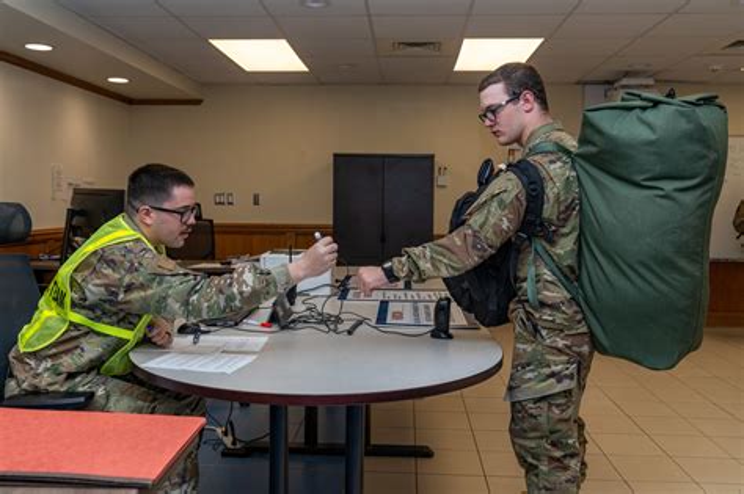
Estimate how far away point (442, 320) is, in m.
2.02
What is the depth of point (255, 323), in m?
2.19
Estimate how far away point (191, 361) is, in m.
1.68
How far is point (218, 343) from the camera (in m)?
1.90
